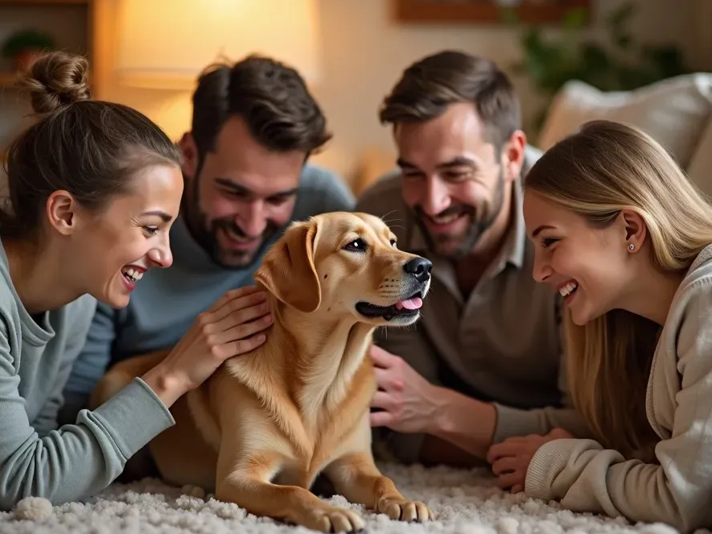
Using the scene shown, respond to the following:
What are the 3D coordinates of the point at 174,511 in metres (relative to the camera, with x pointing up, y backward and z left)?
(-0.47, -1.67, 0.35)

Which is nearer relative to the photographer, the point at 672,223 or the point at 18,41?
the point at 672,223

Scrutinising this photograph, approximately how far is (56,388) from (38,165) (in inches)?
23.0

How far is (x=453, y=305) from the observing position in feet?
7.93

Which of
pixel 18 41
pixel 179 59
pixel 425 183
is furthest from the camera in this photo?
pixel 18 41

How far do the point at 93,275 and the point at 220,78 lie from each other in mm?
853

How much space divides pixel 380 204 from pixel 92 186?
969 mm

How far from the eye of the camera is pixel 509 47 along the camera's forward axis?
4.40m

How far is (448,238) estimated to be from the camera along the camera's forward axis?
232 centimetres

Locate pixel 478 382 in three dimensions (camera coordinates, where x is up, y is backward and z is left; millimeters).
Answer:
(-324, -2436, -344)

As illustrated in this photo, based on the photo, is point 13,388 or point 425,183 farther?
point 425,183

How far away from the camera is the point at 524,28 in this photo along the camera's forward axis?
14.2 ft

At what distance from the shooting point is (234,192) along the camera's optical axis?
7.55ft

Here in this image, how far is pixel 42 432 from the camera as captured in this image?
2048mm

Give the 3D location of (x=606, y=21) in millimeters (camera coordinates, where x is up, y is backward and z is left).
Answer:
(1239, -4368, -1263)

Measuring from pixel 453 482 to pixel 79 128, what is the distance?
3.82ft

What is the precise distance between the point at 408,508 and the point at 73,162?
3.12 feet

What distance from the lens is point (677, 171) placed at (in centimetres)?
180

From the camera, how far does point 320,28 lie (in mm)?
4391

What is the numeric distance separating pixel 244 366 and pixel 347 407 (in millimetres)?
242

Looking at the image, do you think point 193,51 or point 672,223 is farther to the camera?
point 193,51

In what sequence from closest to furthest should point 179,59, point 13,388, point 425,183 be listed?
point 13,388
point 425,183
point 179,59

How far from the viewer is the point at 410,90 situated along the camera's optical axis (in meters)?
2.30
